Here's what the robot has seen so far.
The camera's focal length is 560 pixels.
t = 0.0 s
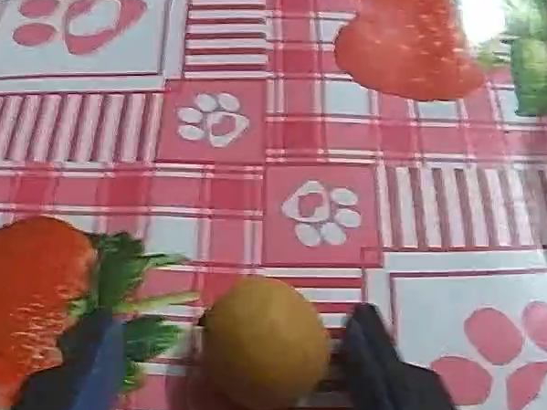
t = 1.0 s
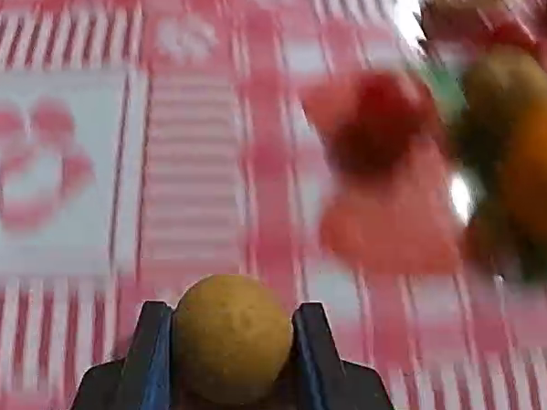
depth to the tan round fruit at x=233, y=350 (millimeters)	102
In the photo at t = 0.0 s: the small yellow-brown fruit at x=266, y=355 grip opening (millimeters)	27
